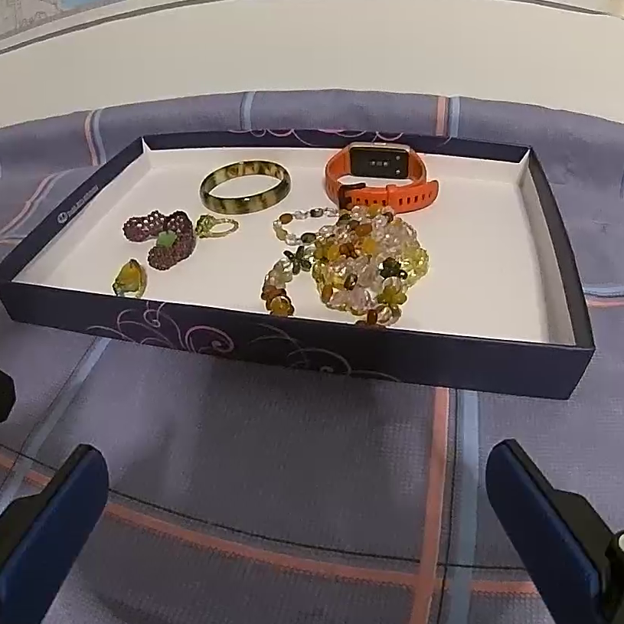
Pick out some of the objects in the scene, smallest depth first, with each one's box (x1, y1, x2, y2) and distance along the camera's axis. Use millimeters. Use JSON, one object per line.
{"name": "beaded bracelet", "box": [262, 205, 430, 326], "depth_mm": 215}
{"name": "purple beaded jewelry", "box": [123, 211, 197, 270], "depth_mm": 266}
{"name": "gold ring", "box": [194, 214, 239, 238], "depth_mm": 276}
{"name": "tortoiseshell bangle", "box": [200, 160, 291, 215], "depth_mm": 292}
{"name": "orange smartwatch", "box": [325, 142, 439, 214], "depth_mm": 308}

